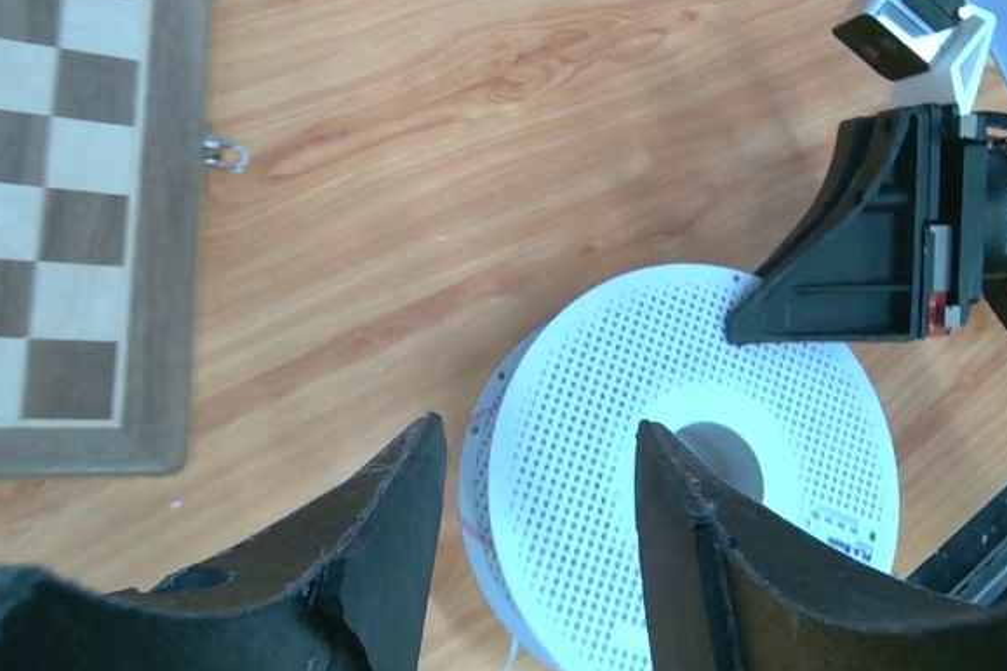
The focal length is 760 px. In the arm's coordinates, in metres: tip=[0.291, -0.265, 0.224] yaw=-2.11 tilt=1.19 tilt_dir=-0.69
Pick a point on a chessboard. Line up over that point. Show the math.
Chessboard: at (2, 40)
Where the gripper would land: (374, 503)
Error right in the picture ≈ -0.166 m
Error up in the picture ≈ 0.174 m
Picture right, in the arm's axes = (cos(yaw), sin(yaw)) = (cos(-2.11), sin(-2.11)) = (-0.513, -0.858)
Picture up, in the arm's axes = (-sin(yaw), cos(yaw)) = (0.858, -0.513)
Move = error right × picture right + error up × picture up = -0.166 × (-0.513, -0.858) + 0.174 × (0.858, -0.513) = (0.234, 0.053) m
Target = tip + move = (0.291, -0.265) + (0.234, 0.053) = (0.525, -0.212) m
Distance to move = √(0.234² + 0.053²) = 0.240 m
Already lined up (within 0.02 m)? 0.240 ≥ 0.02, so no
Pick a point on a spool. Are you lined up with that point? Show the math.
Spool: at (769, 405)
Where the gripper would land: (374, 503)
Error right in the picture ≈ 0.163 m
Error up in the picture ≈ 0.044 m
Picture right, in the arm's axes = (cos(yaw), sin(yaw)) = (cos(-2.11), sin(-2.11)) = (-0.513, -0.858)
Picture up, in the arm's axes = (-sin(yaw), cos(yaw)) = (0.858, -0.513)
Move = error right × picture right + error up × picture up = 0.163 × (-0.513, -0.858) + 0.044 × (0.858, -0.513) = (-0.046, -0.162) m
Target = tip + move = (0.291, -0.265) + (-0.046, -0.162) = (0.245, -0.427) m
Distance to move = √((-0.046)² + (-0.162)²) = 0.168 m
Lined up (within 0.02 m)? 0.168 ≥ 0.02, so no
